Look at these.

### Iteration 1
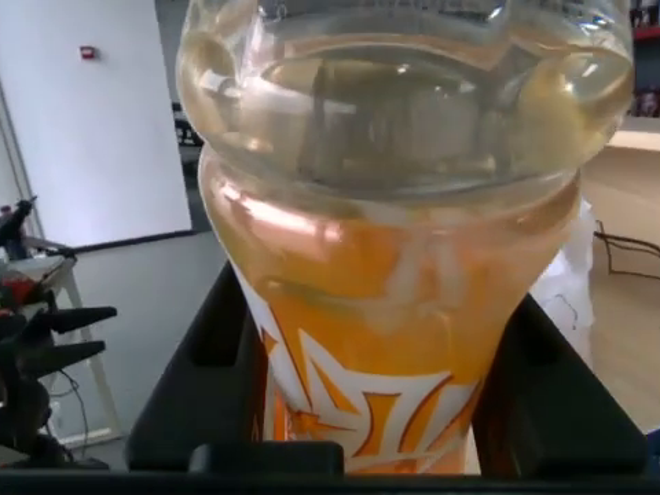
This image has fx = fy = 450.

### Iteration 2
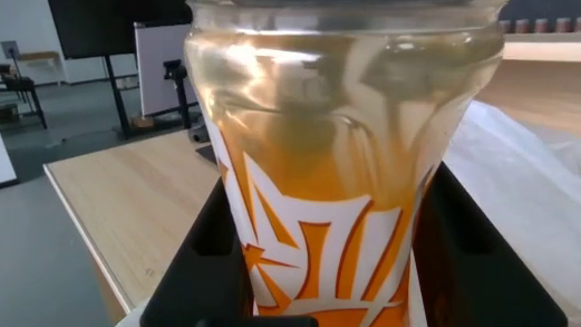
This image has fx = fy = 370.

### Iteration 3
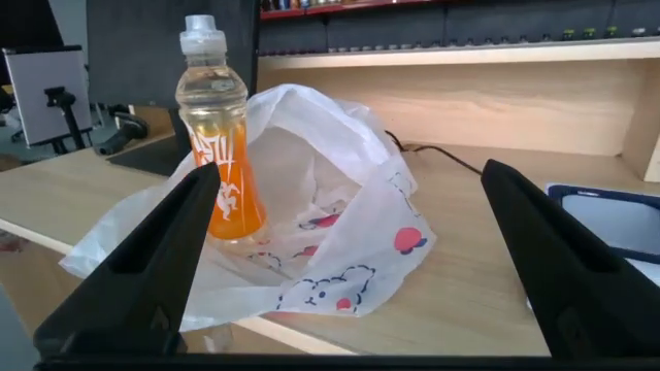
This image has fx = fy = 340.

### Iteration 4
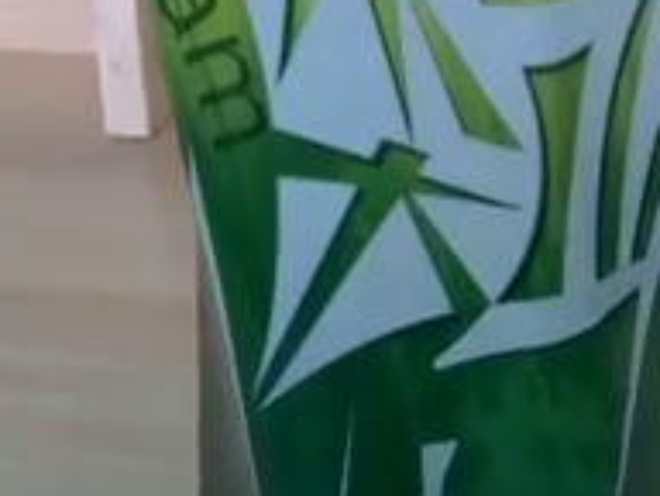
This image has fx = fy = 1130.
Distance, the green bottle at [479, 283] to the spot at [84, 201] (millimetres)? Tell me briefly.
Around 309 mm, point to point.

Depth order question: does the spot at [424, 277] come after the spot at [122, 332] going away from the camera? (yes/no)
No.

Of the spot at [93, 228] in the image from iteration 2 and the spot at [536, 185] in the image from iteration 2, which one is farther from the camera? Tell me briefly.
My answer is the spot at [93, 228] in the image from iteration 2.

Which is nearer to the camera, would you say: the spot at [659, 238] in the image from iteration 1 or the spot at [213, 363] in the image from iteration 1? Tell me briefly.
The closer one is the spot at [213, 363] in the image from iteration 1.

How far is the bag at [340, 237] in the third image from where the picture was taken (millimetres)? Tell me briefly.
Roughly 306 mm from the viewpoint.

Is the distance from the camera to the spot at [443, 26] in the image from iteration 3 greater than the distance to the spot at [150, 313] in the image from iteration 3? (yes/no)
Yes.

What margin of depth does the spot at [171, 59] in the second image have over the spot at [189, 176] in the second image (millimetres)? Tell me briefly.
My estimate is 453 mm.

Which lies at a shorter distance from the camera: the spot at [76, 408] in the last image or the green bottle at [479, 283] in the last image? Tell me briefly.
The green bottle at [479, 283] in the last image is closer.

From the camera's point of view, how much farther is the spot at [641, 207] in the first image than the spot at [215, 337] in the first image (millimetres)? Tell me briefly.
Just about 535 mm.

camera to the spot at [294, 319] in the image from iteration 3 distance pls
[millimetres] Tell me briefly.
I'd estimate 286 mm.

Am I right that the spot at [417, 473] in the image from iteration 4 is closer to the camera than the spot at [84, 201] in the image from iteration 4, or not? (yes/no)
Yes.

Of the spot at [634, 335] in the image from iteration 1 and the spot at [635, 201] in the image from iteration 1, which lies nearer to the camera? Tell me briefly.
That would be the spot at [634, 335] in the image from iteration 1.

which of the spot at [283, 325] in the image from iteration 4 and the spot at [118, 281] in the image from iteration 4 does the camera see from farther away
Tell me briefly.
The spot at [118, 281] in the image from iteration 4, I'd say.

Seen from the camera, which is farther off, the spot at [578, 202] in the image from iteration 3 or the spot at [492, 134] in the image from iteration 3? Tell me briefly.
The spot at [492, 134] in the image from iteration 3 is the farther one.

